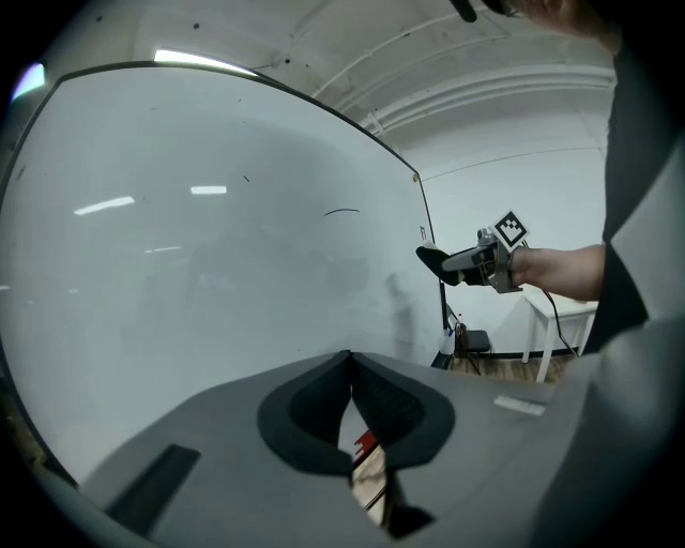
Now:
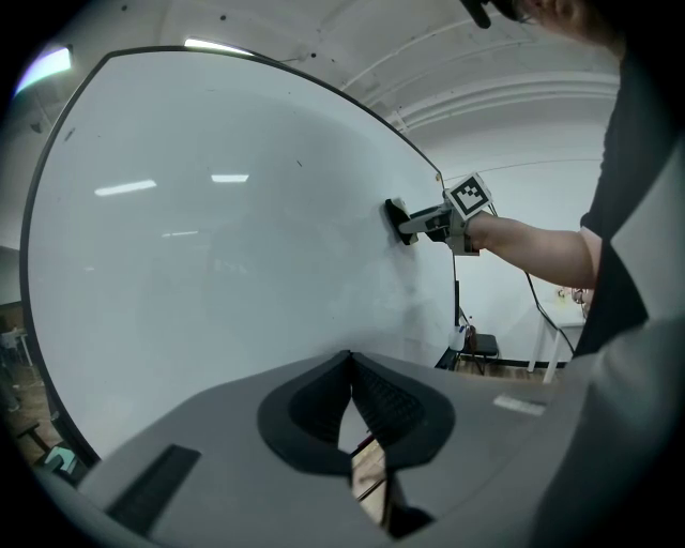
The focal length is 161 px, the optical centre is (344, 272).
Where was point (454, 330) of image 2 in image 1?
[443, 334]
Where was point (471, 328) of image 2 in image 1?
[461, 325]
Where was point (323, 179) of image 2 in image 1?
[276, 193]
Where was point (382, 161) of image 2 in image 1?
[350, 165]
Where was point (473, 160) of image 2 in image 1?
[450, 158]
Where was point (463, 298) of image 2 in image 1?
[451, 295]
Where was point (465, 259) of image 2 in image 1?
hidden
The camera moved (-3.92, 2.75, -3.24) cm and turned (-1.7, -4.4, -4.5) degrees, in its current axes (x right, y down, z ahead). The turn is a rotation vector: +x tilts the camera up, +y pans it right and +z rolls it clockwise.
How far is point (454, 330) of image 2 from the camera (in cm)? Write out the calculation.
Match in image 1: (443, 334)
Lens distortion: too large to triangulate
Depth ≈ 68.4 cm
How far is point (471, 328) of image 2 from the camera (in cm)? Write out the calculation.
Match in image 1: (461, 325)
Lens distortion: too large to triangulate
Depth ≈ 123.8 cm
